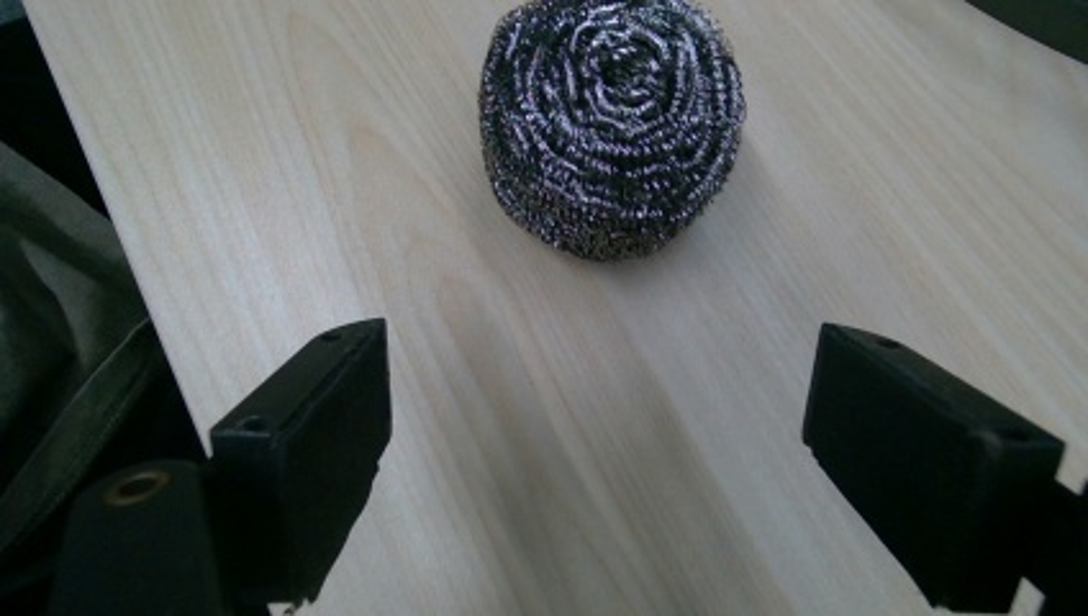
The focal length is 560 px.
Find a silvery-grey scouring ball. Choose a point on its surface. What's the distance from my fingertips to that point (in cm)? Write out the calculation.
Where the fingertips would meet: at (587, 340), depth ≈ 11.2 cm
Silvery-grey scouring ball: at (612, 127), depth ≈ 11.5 cm
Forward = object depth − fingertip depth = 11.5 − 11.2 = 0.3 cm
Right of the fingertips ≈ 0.5 cm
Down from the fingertips ≈ -4.4 cm
Total distance = √(forward² + right² + down²) = √(0.3² + 0.5² + (-4.4)²) = 4.4 cm
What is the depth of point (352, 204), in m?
0.150
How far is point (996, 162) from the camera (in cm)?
15.4
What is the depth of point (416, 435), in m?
0.137
